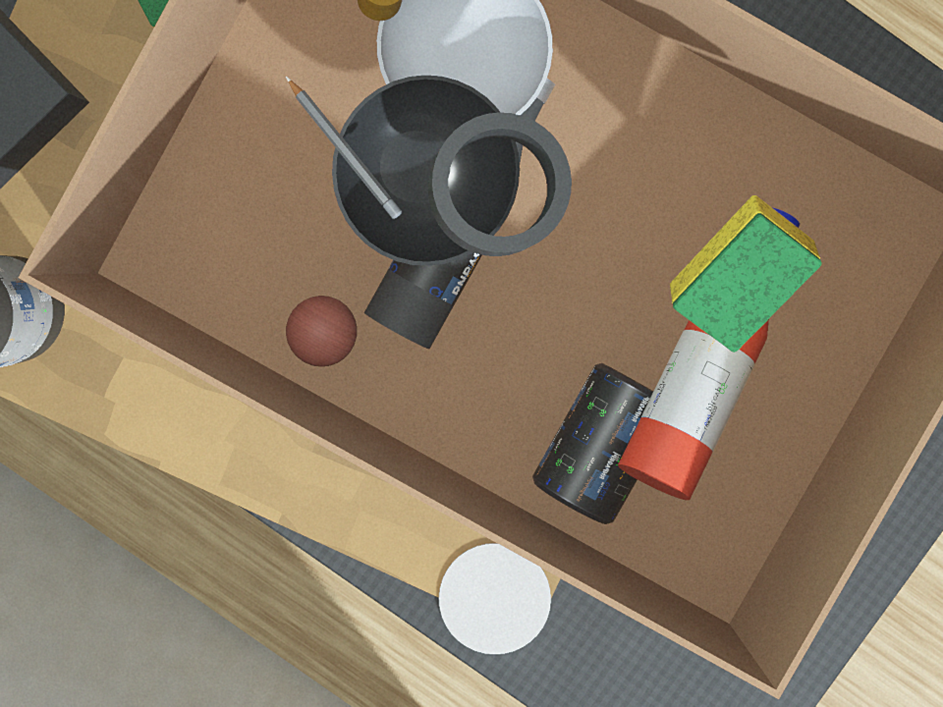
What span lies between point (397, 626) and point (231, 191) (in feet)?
3.188

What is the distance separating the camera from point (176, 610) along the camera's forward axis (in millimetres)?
2110

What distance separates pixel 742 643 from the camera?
1.320m

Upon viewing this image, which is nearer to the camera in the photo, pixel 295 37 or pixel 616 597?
pixel 616 597

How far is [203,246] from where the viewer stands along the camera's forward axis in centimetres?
138.1

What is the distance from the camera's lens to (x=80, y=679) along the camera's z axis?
5.560 feet

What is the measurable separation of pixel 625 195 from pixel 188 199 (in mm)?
354

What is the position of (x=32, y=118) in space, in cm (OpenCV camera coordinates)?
(-33.7, -18.1, 130.6)

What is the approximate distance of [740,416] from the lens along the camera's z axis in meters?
1.388

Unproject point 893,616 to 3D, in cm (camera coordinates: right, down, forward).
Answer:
(54.9, 34.2, 221.2)

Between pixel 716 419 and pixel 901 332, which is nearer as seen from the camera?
pixel 716 419

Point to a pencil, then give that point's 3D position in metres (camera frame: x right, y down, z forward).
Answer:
[345,150], at (-0.090, -0.145, 1.218)

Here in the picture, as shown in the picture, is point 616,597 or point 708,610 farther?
point 708,610

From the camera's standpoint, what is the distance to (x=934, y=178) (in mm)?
1335

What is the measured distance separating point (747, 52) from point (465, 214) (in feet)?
0.793

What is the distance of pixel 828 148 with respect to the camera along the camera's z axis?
137.6 cm

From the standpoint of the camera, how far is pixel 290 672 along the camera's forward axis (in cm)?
218.3

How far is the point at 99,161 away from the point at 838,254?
0.592 m
